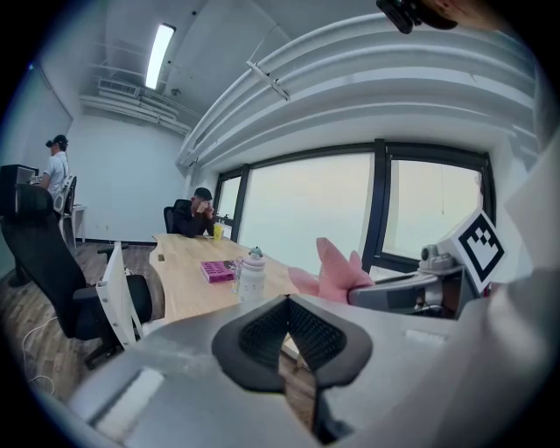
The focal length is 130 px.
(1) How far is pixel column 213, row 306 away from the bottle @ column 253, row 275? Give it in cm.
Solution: ~16.7 centimetres.
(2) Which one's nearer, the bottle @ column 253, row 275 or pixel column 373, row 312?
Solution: Pixel column 373, row 312.
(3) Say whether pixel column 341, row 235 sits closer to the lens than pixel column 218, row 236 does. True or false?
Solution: True.
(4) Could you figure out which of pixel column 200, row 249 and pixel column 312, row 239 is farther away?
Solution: Pixel column 312, row 239.
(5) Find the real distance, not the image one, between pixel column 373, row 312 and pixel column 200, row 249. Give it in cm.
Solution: ~100.1 centimetres.
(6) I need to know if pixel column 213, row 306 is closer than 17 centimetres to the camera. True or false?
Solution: False.
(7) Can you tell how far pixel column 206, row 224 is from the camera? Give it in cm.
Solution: ~131.4 centimetres.
